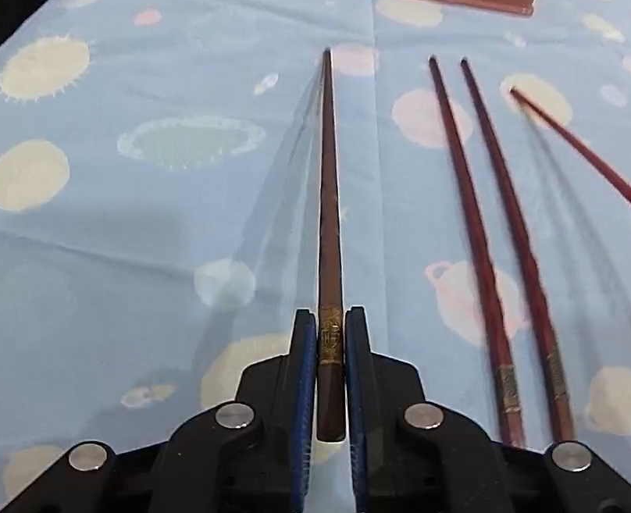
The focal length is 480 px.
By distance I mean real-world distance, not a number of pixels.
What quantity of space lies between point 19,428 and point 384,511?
0.148 meters

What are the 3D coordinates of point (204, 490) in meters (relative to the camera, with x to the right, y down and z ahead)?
(-0.015, 0.033, 0.060)

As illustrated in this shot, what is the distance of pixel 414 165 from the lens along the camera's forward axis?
0.234 meters

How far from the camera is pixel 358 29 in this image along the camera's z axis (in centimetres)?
29.3

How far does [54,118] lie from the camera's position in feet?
0.750

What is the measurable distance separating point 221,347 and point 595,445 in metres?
0.157

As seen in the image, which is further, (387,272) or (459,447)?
(387,272)

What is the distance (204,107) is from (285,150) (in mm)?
53

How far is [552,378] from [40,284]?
215 millimetres

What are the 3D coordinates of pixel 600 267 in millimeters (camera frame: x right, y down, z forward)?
(143, 9, 212)

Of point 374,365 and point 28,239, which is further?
point 28,239

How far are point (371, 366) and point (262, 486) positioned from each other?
36 millimetres

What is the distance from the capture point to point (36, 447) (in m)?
0.146

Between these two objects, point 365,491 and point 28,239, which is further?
point 28,239

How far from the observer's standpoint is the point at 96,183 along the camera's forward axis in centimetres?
21.0

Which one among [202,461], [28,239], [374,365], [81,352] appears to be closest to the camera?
[202,461]

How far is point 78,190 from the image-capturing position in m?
0.206

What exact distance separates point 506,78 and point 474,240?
141mm

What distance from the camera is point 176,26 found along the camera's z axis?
0.279 meters

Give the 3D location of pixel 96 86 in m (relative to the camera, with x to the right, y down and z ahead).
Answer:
(-0.128, -0.095, 0.244)

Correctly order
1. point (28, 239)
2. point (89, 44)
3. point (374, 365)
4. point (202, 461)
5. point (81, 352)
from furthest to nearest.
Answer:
point (89, 44) > point (28, 239) > point (81, 352) > point (374, 365) > point (202, 461)

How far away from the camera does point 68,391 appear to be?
16.0 cm

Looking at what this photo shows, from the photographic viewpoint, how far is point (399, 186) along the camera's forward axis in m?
0.226
